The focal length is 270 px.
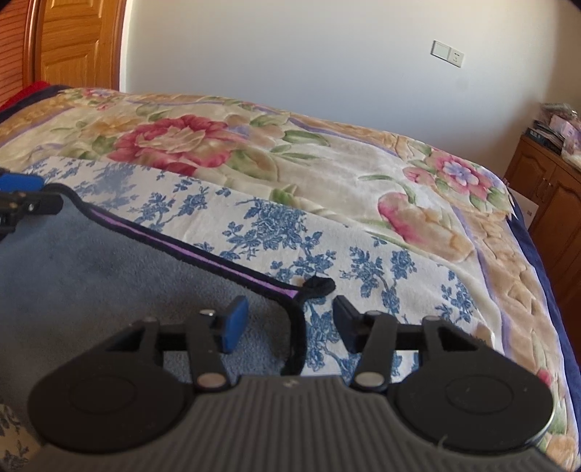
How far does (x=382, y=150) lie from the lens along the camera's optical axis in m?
0.557

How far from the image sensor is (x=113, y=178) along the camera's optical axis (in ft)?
0.958

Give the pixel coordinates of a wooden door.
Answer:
(73,44)

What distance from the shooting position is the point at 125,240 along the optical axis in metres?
0.204

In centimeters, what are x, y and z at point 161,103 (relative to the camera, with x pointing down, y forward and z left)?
(-37.6, 62.2, 36.4)

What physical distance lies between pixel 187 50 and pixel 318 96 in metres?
0.851

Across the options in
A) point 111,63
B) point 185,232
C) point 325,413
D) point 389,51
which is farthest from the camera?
point 111,63

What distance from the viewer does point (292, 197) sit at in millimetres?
329

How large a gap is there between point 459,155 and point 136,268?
61.67 inches

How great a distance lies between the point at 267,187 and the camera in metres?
0.339

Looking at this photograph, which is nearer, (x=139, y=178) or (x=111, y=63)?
(x=139, y=178)

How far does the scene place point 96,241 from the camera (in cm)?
19.4

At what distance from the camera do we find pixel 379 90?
1172mm

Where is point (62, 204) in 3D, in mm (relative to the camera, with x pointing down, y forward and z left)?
(-37, 219, 258)

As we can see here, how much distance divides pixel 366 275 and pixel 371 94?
1273mm

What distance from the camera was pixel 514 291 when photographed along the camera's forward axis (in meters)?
0.287

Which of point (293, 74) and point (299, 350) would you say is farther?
point (293, 74)

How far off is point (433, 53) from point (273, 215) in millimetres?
1352
